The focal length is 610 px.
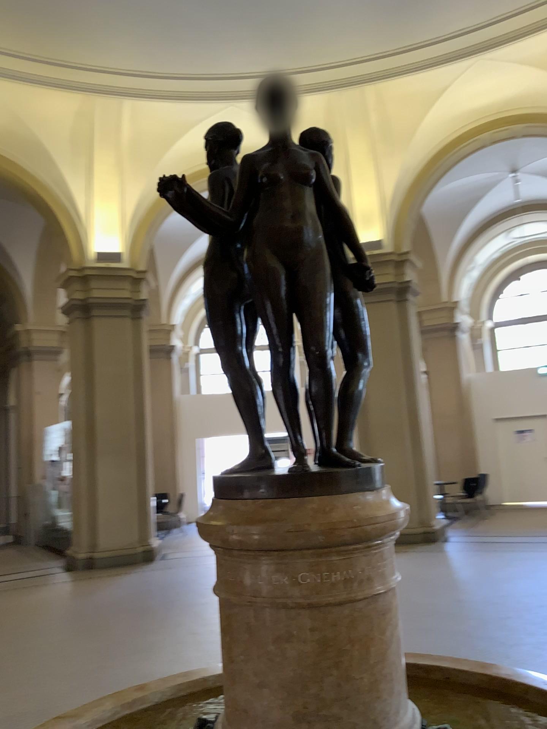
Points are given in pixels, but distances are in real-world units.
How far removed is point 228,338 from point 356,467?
48 cm

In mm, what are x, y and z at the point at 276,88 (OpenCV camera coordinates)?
(4, -672, 1492)

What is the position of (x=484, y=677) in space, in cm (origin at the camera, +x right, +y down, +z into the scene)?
(72, 108, 208)

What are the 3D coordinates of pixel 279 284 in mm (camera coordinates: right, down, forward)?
(11, -183, 1439)

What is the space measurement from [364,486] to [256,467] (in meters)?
0.27

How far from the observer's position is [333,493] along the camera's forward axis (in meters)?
1.37

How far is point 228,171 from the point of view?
1630 mm

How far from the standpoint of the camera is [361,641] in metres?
1.33

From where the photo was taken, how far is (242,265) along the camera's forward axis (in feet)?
5.30

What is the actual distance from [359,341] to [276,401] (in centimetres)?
36

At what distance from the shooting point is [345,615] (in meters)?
1.33

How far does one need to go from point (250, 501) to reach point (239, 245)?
0.65 metres

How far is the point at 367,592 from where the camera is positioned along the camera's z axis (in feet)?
4.47

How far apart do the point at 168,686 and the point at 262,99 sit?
1978 mm

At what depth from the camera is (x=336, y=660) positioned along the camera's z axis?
1309 mm

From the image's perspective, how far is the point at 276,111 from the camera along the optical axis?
4.85 feet

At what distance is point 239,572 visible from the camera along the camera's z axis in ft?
4.55
